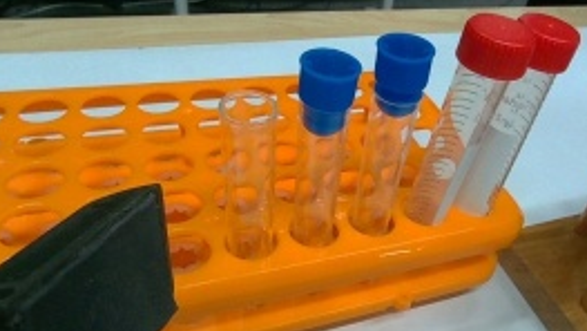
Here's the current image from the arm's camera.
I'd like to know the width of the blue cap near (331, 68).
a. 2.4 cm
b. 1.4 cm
b.
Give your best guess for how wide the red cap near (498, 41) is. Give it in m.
0.019 m.
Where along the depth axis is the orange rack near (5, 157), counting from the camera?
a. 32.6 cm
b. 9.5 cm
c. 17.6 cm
c.
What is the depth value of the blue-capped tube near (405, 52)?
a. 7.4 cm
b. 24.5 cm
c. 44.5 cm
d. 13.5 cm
d.
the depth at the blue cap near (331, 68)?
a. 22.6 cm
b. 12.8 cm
b.
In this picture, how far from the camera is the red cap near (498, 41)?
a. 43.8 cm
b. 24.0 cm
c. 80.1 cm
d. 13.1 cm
d.
